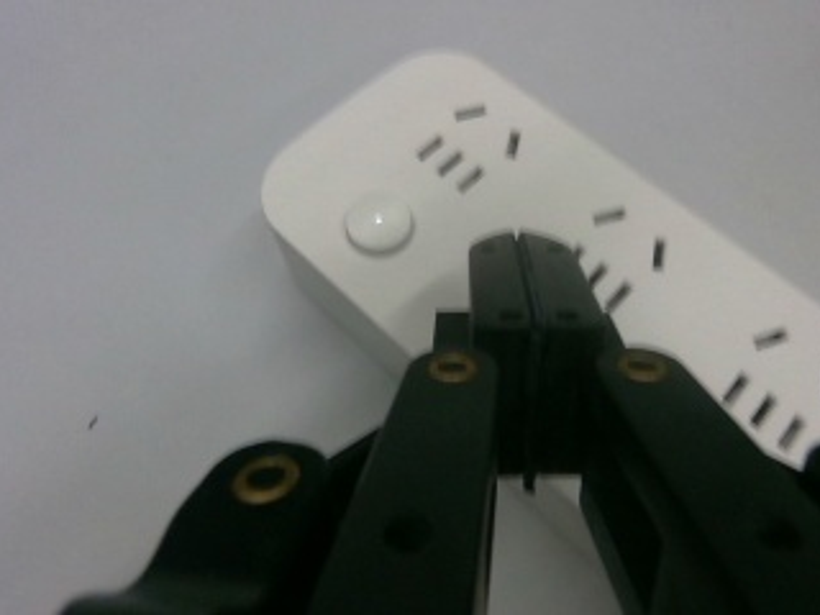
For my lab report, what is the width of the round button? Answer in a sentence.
Width-wise, the round button comes in at 1.4 centimeters.

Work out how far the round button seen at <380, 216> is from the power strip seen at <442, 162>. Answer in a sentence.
Between the round button seen at <380, 216> and the power strip seen at <442, 162>, the distance is 2.0 centimeters.

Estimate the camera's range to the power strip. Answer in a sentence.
In this image, the depth of the power strip is roughly 12.9 centimeters.

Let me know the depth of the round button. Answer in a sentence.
The round button appears at a camera distance of 12.1 centimeters.

